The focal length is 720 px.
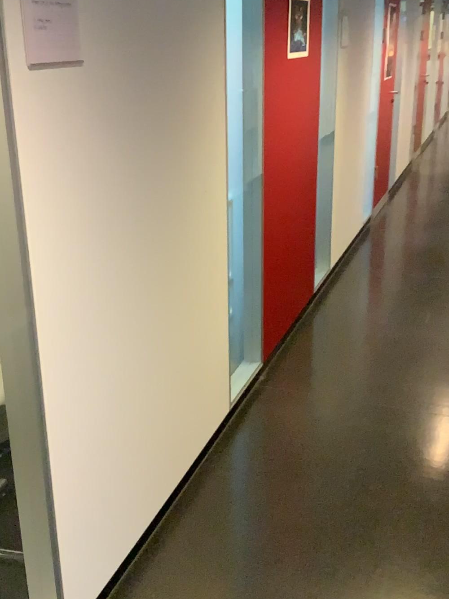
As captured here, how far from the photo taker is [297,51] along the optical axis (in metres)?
3.47

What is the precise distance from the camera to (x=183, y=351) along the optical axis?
2483mm

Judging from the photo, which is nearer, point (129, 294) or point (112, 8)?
point (112, 8)

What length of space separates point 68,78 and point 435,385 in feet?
7.73

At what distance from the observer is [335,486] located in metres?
2.61

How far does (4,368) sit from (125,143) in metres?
0.67

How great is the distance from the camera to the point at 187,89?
2.26 metres

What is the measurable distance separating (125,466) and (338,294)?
265cm

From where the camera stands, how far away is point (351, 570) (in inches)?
86.9

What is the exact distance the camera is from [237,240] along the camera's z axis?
309cm

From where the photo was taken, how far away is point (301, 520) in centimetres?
244

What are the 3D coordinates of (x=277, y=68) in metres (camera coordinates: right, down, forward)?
(0.24, -1.06, 3.24)

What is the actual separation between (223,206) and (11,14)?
5.20 feet

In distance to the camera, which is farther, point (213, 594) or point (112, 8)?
point (213, 594)

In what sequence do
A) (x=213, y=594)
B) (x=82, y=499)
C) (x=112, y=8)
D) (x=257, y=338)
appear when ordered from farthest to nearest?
(x=257, y=338), (x=213, y=594), (x=82, y=499), (x=112, y=8)

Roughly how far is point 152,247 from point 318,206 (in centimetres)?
223

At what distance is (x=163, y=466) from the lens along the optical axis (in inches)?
95.2

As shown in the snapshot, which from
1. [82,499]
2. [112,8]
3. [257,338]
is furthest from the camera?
[257,338]

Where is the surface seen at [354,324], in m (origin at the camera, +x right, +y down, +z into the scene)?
(0.74, 0.14, 4.05)

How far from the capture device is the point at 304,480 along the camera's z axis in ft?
8.72

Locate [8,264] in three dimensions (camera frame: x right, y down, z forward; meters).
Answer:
(-0.47, -0.08, 1.56)

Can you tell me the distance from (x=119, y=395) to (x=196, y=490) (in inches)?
30.0
